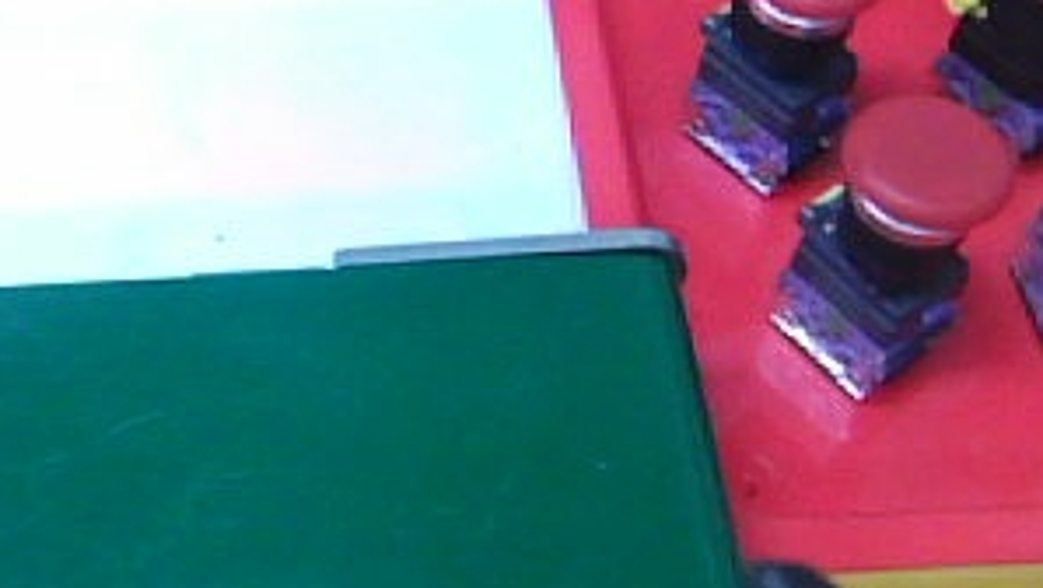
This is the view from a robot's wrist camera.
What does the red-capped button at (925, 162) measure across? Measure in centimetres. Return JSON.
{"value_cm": 3.6}
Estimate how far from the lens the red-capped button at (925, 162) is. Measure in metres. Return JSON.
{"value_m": 0.388}
